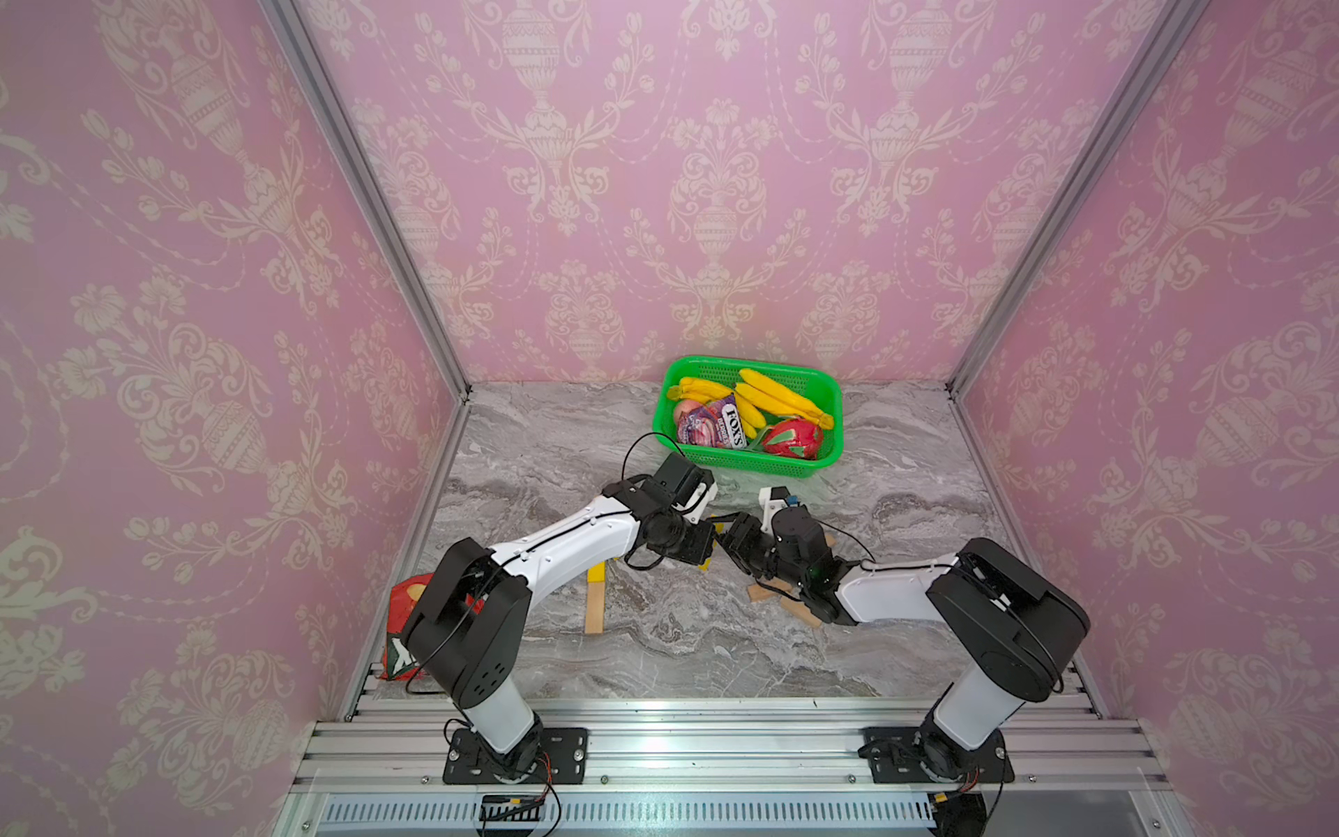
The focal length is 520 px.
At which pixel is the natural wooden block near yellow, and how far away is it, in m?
(594, 623), 0.873 m
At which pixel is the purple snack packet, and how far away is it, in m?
(717, 423), 1.062 m
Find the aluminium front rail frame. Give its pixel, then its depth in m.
(796, 764), 0.749 m
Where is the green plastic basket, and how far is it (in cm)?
(758, 415), 109.5 cm
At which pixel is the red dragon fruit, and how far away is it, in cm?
(793, 437), 101.8 cm
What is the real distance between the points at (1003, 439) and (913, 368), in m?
0.251
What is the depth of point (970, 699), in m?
0.578
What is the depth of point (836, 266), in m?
1.014
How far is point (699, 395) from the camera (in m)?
1.126
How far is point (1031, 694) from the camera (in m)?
0.466
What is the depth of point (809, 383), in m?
1.145
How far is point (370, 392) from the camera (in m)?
0.921
